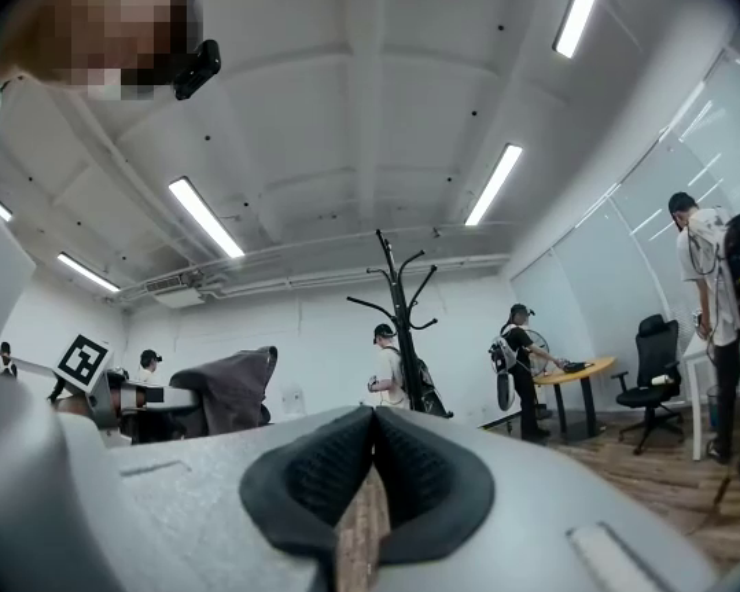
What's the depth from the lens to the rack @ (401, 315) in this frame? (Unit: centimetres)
~78.3cm.
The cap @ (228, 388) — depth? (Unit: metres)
~0.235m.
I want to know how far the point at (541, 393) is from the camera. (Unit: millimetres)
~2739mm.
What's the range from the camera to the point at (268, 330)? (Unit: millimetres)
~3431mm.
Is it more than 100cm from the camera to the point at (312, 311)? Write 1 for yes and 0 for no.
1
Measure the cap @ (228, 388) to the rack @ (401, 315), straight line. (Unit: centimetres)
~63.3cm.
